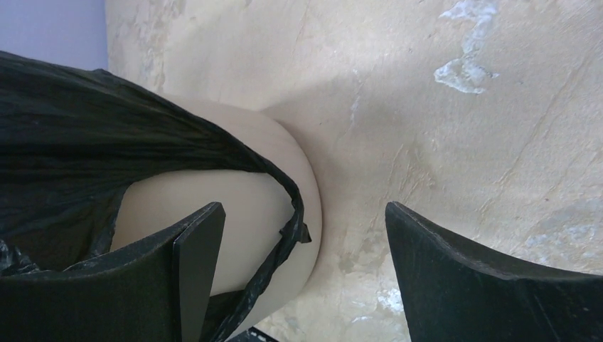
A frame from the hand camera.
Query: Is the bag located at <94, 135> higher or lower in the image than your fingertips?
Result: Higher.
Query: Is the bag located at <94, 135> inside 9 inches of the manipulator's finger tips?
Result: Yes.
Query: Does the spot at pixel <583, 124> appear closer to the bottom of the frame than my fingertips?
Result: No.
